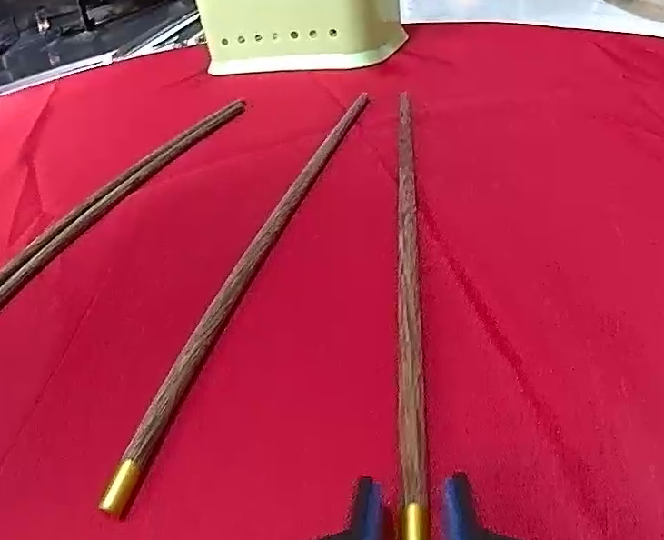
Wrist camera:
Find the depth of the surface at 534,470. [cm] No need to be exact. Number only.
13
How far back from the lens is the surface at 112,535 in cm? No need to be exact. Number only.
13
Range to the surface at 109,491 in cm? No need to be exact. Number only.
14
